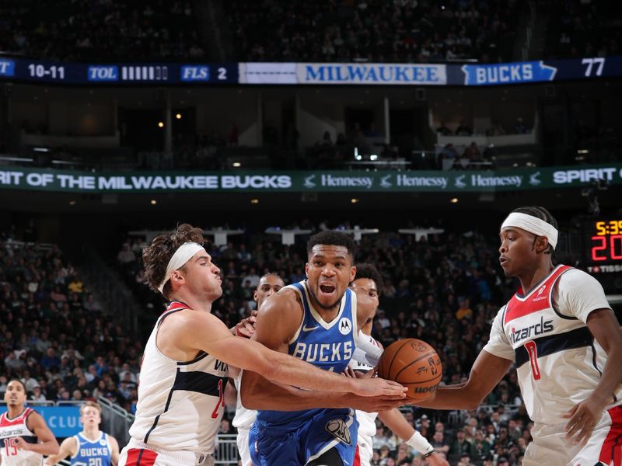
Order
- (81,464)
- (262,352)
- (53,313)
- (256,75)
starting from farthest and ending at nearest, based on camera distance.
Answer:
(256,75), (53,313), (81,464), (262,352)

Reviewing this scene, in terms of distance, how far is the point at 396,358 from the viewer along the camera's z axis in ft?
18.6

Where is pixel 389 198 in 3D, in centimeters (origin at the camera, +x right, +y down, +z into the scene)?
(272, -120, 3038)

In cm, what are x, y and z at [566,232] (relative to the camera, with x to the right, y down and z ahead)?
(701, -1, 2397)

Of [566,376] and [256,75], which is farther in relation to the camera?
[256,75]

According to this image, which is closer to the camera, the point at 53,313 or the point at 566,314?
the point at 566,314

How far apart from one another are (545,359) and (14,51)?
87.9 feet

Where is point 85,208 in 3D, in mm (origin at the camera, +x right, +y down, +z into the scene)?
(-7896, -856, 30547)

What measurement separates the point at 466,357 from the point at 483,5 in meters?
17.3

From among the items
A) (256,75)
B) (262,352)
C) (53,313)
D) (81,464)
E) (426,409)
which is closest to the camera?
(262,352)

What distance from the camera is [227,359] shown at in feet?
16.8

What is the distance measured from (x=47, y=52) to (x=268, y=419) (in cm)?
2588

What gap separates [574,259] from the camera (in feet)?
73.9

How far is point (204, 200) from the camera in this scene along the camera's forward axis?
30.3m

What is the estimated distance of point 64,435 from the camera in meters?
16.9

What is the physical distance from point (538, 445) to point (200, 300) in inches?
92.9

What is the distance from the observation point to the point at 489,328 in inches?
866

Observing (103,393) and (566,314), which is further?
(103,393)

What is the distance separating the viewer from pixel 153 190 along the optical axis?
27438 mm

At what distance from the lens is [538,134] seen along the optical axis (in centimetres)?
3284

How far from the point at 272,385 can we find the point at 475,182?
940 inches

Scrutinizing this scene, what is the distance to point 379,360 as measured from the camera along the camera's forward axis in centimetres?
587

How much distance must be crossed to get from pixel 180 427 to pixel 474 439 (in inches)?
469
